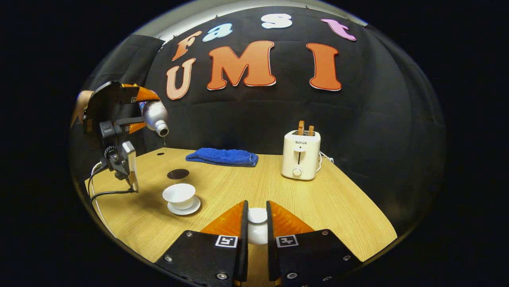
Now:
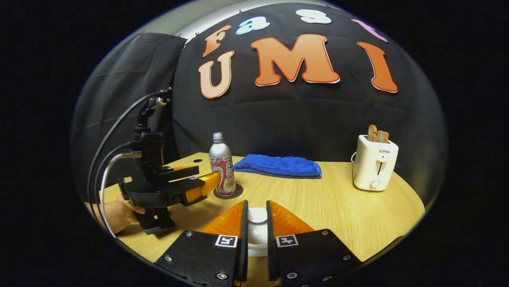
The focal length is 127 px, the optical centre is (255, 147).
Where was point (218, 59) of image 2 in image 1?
[183, 64]
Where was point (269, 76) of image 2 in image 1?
[218, 81]
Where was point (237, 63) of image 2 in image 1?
[196, 69]
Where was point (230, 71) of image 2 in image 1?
[190, 77]
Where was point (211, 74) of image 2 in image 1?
[176, 78]
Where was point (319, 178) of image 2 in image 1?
[252, 167]
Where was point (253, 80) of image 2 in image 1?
[206, 85]
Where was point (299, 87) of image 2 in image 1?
[241, 90]
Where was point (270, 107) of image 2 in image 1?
[217, 107]
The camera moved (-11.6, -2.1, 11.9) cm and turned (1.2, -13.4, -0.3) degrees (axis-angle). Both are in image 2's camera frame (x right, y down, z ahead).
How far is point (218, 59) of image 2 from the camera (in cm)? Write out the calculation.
In image 1: (183, 64)
Lens distortion: too large to triangulate
Depth by eye ≈ 57.8 cm
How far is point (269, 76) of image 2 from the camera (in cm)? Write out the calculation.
In image 1: (218, 81)
Lens distortion: too large to triangulate
Depth by eye ≈ 49.1 cm
